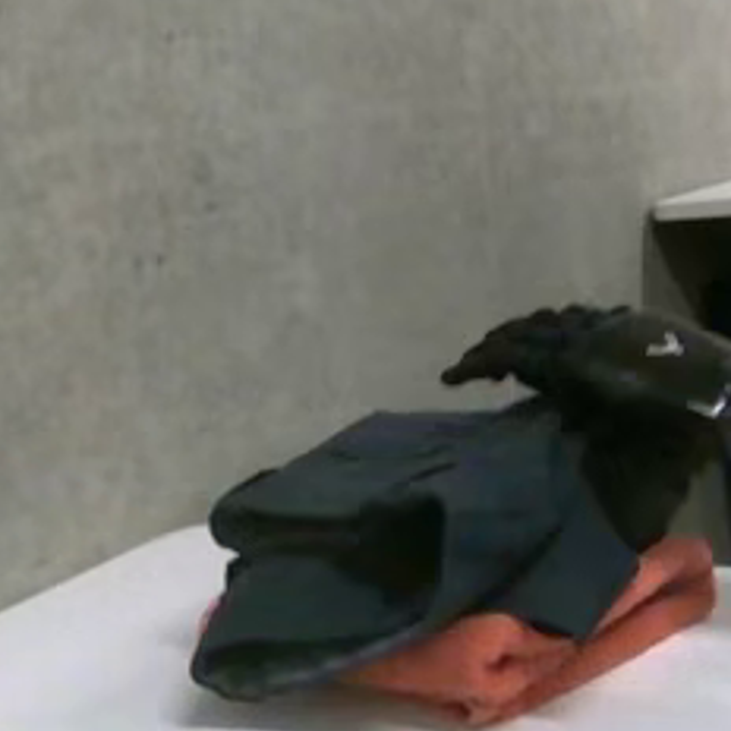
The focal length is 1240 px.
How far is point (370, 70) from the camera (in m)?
1.223
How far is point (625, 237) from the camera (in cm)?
171.5
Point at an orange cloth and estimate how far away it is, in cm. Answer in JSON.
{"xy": [489, 669], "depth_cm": 56.2}
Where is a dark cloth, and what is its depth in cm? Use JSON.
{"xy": [426, 518], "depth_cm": 59.5}
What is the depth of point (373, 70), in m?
1.228
